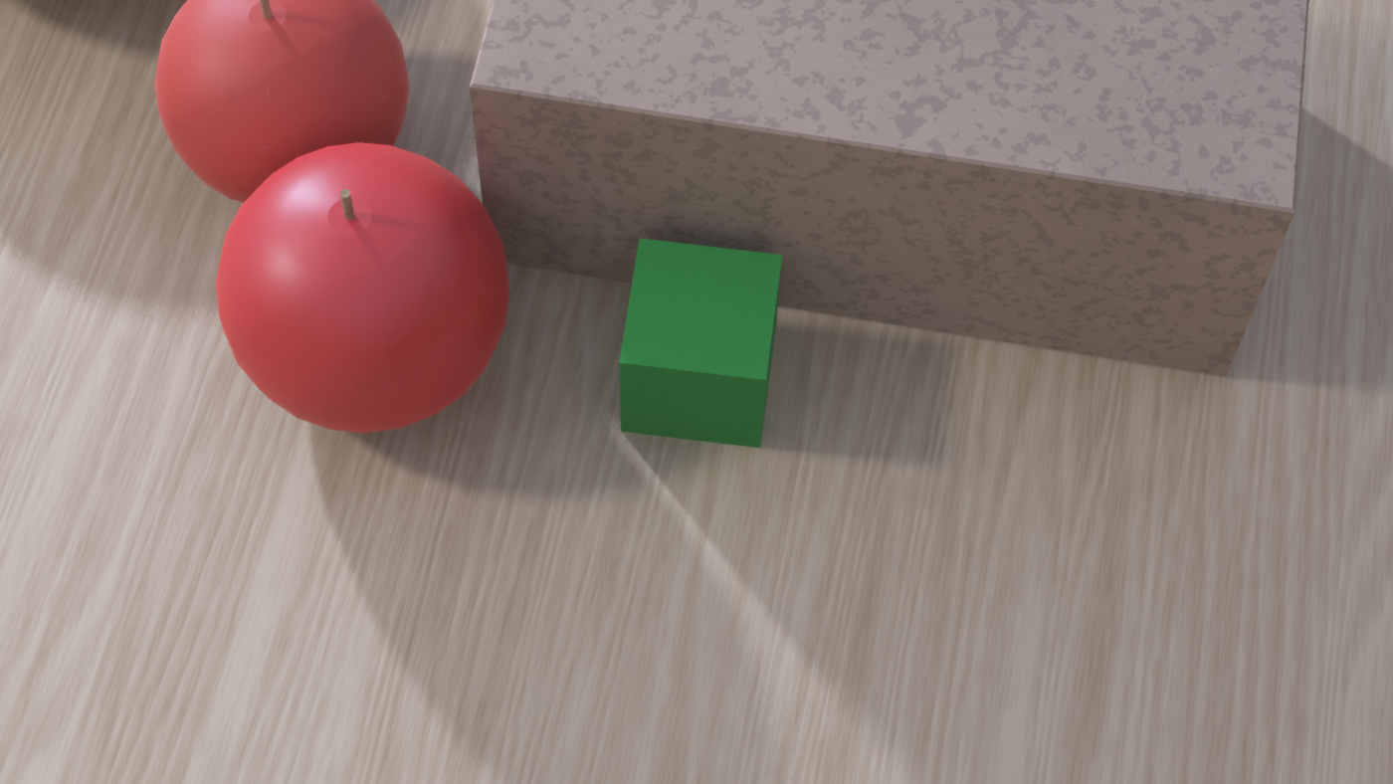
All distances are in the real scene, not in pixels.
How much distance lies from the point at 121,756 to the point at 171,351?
116 mm

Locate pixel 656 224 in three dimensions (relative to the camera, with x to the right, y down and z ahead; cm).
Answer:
(-1.1, -4.5, 65.8)

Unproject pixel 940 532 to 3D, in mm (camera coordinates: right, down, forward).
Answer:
(64, 37, 653)

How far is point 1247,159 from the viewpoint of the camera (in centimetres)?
61.0

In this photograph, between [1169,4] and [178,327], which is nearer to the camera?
[1169,4]

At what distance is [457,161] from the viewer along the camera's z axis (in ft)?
2.32

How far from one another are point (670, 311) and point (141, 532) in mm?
150

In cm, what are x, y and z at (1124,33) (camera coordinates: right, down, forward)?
(10.8, -9.1, 62.8)

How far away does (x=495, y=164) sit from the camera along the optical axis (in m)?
0.65

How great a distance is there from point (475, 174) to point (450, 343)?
0.10m

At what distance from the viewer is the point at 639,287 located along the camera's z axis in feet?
2.11

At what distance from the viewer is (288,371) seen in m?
0.62

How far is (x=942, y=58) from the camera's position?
623 millimetres

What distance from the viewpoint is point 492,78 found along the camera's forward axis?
2.028 feet

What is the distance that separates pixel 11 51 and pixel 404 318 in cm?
18.7

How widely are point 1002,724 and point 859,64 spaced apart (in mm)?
171

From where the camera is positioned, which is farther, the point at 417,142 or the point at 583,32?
the point at 417,142

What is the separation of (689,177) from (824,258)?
0.05 meters

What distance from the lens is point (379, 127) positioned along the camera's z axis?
2.186 ft

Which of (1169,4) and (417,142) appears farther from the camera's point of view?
(417,142)

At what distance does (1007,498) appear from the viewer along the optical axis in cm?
65.8
